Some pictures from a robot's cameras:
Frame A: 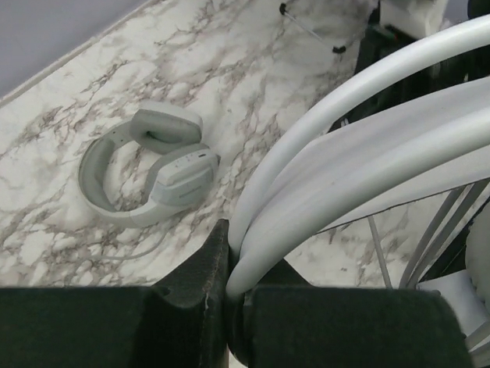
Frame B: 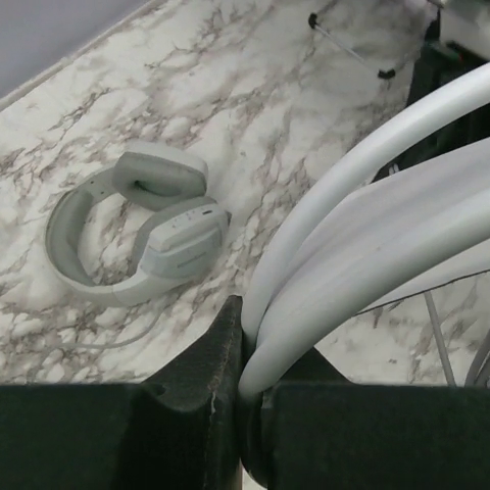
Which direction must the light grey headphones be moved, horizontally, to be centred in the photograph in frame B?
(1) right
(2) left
1
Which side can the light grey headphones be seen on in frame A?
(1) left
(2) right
1
